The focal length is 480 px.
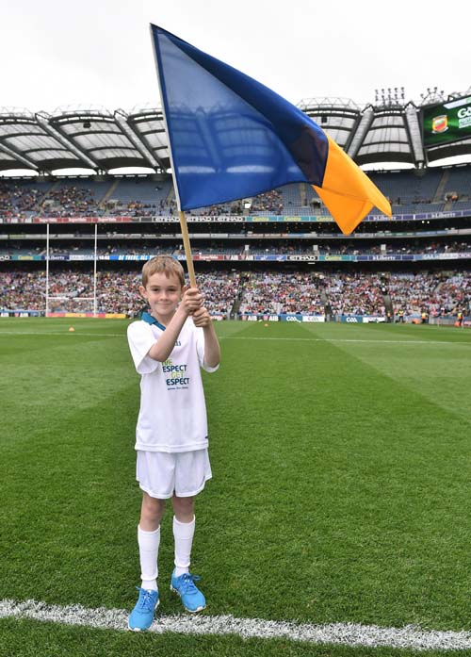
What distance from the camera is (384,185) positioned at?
64.9 metres

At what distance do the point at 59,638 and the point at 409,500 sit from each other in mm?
3018

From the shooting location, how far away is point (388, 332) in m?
30.5

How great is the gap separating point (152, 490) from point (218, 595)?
0.74 m

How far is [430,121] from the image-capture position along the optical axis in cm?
4634

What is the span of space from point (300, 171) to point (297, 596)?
3.04 meters

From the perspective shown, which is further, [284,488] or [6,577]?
[284,488]

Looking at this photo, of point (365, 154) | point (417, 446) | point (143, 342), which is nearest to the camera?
point (143, 342)

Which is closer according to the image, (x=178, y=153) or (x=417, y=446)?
(x=178, y=153)

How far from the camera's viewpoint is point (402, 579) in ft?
9.83

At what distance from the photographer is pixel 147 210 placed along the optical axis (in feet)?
207

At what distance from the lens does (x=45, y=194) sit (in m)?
66.9

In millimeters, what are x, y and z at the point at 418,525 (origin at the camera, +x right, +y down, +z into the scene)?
(1429, 1536, 3742)

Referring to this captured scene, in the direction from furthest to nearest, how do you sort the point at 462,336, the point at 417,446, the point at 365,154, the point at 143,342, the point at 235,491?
1. the point at 365,154
2. the point at 462,336
3. the point at 417,446
4. the point at 235,491
5. the point at 143,342

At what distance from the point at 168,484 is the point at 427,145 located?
179ft

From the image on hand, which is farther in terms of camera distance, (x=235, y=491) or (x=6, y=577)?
(x=235, y=491)

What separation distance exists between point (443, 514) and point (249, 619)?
2137 millimetres

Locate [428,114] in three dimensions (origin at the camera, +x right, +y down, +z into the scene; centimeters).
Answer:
(1846, -2049, 4597)

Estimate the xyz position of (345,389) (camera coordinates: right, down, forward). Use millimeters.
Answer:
(2184, 1218, 9547)

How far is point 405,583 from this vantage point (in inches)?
117

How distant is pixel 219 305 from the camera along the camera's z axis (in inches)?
2211

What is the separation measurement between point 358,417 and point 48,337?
17.5m

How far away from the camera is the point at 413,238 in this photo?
6138 centimetres
